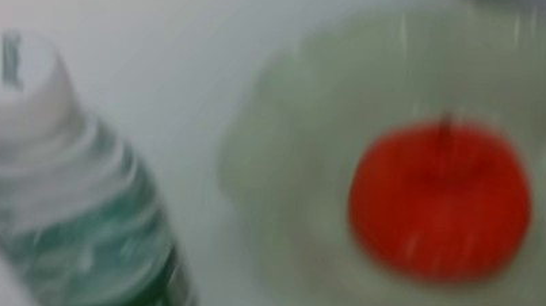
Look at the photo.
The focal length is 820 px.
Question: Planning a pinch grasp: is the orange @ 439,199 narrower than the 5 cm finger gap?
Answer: no

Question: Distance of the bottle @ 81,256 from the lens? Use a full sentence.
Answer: The z-distance from the camera to the bottle @ 81,256 is 27.5 cm.

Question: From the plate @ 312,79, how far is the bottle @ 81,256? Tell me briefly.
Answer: Straight-line distance, the plate @ 312,79 to the bottle @ 81,256: 17.8 cm.

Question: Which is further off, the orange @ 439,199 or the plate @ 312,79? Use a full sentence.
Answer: Comparing how far the orange @ 439,199 and the plate @ 312,79 are from the camera, the farther is the plate.

